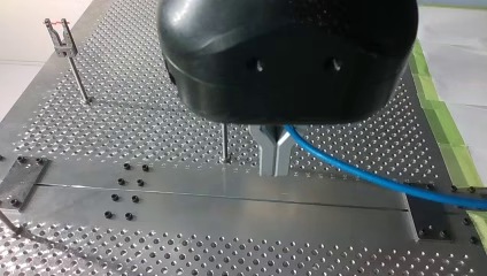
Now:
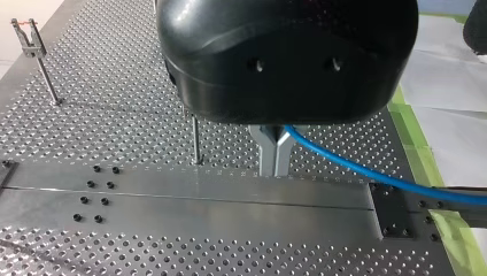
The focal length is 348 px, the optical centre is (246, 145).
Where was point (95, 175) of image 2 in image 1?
[126, 173]
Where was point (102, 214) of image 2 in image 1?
[133, 212]
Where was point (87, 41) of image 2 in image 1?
[115, 41]
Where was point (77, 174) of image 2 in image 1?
[108, 171]
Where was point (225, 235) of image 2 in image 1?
[253, 234]
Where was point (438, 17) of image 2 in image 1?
[471, 11]
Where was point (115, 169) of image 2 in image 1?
[145, 167]
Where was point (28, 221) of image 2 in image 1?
[61, 218]
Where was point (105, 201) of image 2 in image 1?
[135, 199]
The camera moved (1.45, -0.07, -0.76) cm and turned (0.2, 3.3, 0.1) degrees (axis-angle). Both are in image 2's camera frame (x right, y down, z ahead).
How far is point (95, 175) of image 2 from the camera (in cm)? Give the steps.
In image 1: (126, 173)
Lens distortion: small
Corrected for the turn = (126, 173) rotated by (-0.2, -3.3, -0.1) degrees = (103, 175)
Parallax in x = 103 - 95 = 8 px, too small to triangulate
Depth by eye ~ 56.2 cm
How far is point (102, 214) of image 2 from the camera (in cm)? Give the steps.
In image 1: (133, 212)
Lens distortion: small
Corrected for the turn = (133, 212) rotated by (-0.2, -3.3, -0.1) degrees = (110, 215)
Parallax in x = 110 - 102 = 8 px, too small to triangulate
Depth by eye ~ 51.6 cm
